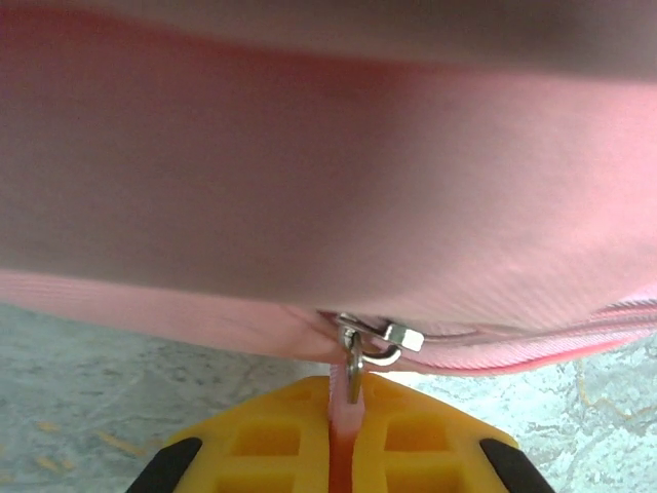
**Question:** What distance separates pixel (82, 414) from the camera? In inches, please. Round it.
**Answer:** Roughly 4in

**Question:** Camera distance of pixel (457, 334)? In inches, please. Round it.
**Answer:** Roughly 4in

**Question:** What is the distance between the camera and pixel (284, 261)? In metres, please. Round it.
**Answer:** Roughly 0.08m

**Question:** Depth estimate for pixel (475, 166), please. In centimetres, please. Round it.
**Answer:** Roughly 7cm

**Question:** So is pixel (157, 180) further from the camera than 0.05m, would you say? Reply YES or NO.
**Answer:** YES

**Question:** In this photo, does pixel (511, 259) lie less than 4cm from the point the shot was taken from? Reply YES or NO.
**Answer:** NO

